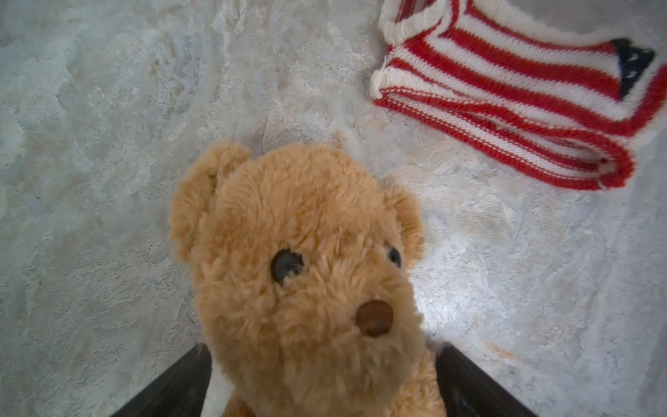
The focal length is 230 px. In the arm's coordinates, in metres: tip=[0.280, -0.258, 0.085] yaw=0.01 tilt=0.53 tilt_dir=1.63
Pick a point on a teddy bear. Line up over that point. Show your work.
Teddy bear: at (297, 238)
Going straight down, the gripper lands at: (322, 302)
Offset right in the picture: about -0.009 m
Offset up in the picture: about 0.045 m
Picture right, in the arm's axes = (cos(yaw), sin(yaw)) = (cos(0.01), sin(0.01)) = (1.000, 0.010)
Picture up, in the arm's axes = (-sin(yaw), cos(yaw)) = (-0.010, 1.000)
Move = offset right * picture right + offset up * picture up = -0.009 * (1.000, 0.010) + 0.045 * (-0.010, 1.000) = (-0.009, 0.045) m
New position = tip + move = (0.280, -0.258) + (-0.009, 0.045) = (0.271, -0.213) m
Length of the move = sqrt((-0.009)^2 + 0.045^2) = 0.046 m
Lined up to begin with (within 0.02 m)? 0.046 >= 0.02, so no
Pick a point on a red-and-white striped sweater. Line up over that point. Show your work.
Red-and-white striped sweater: at (552, 99)
Going straight down, the gripper lands at: (322, 302)
Offset right in the picture: about 0.158 m
Offset up in the picture: about 0.133 m
Picture right, in the arm's axes = (cos(yaw), sin(yaw)) = (cos(0.01), sin(0.01)) = (1.000, 0.010)
Picture up, in the arm's axes = (-sin(yaw), cos(yaw)) = (-0.010, 1.000)
Move = offset right * picture right + offset up * picture up = 0.158 * (1.000, 0.010) + 0.133 * (-0.010, 1.000) = (0.157, 0.135) m
New position = tip + move = (0.280, -0.258) + (0.157, 0.135) = (0.437, -0.123) m
Length of the move = sqrt(0.157^2 + 0.135^2) = 0.207 m
Lined up to begin with (within 0.02 m)? 0.207 >= 0.02, so no
